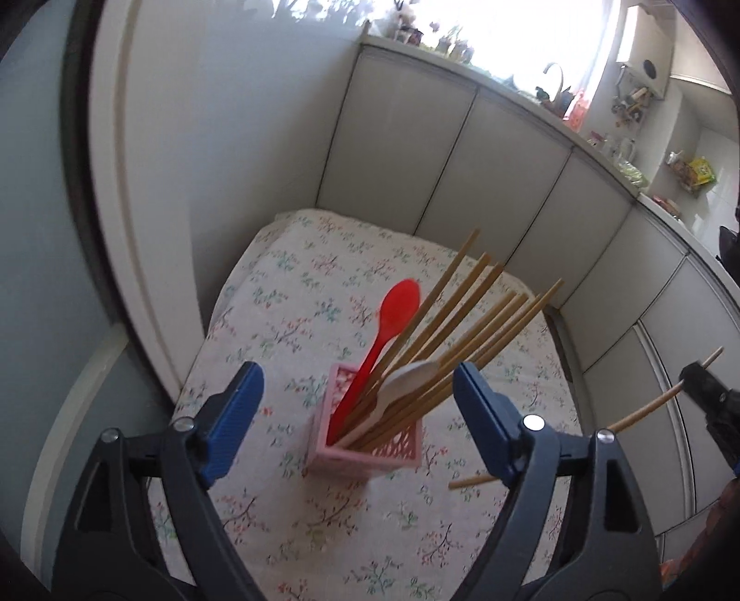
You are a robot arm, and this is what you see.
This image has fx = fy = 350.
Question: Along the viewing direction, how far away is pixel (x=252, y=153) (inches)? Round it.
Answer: 17 in

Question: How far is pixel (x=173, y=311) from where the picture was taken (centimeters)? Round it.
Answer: 19 cm

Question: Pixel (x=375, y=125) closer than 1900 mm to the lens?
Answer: yes

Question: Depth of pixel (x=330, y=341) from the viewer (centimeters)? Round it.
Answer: 36 cm

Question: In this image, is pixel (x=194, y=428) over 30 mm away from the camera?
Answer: yes

